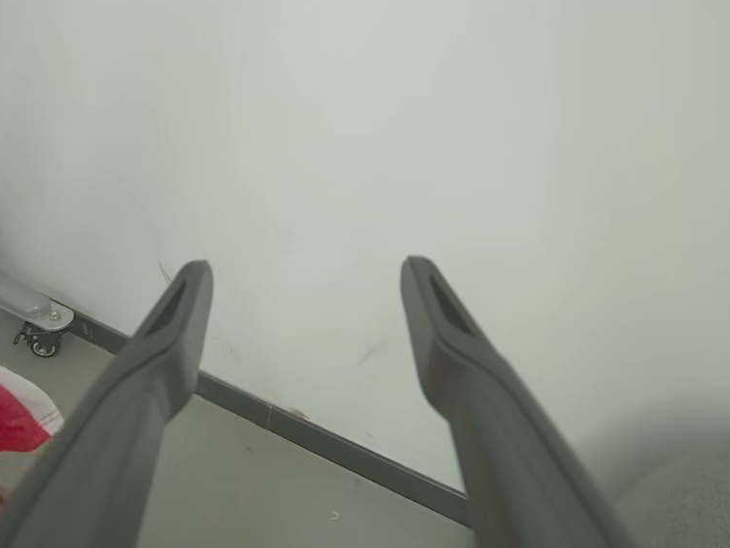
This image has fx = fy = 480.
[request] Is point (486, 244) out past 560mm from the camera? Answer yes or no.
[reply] No
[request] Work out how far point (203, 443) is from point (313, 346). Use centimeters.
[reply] 20.1cm
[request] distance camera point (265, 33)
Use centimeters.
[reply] 36.8cm
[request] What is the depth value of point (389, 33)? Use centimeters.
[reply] 34.2cm
